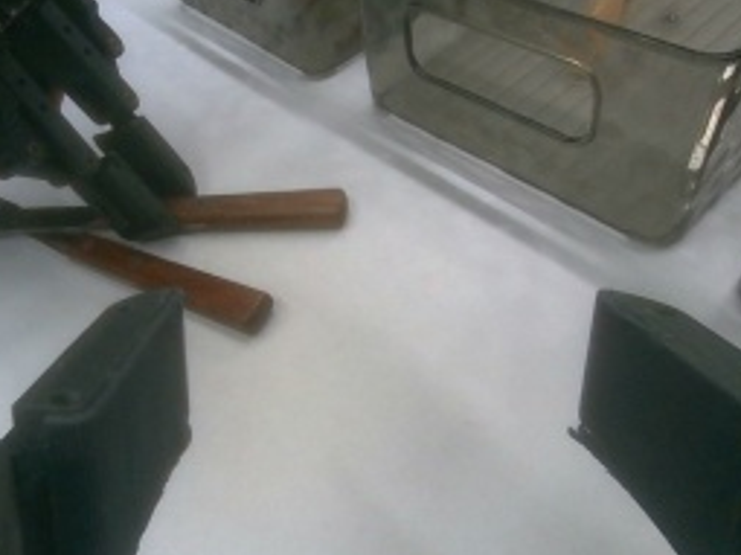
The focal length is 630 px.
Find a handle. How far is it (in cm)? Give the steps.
Location: (294, 207)
Edge pixels: (173, 212), (347, 208)
Apparent span = √((347 − 173)² + (212 − 208)²) = 174 px
True span ≈ 7.4 cm
Distance = focal length × true span / apparent span = 630 × 7.4 / 174 = 26.8 cm
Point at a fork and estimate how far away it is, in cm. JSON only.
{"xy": [219, 297], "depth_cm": 22.9}
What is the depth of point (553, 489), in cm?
17.7
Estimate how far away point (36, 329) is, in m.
0.249
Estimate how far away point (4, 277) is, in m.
0.271
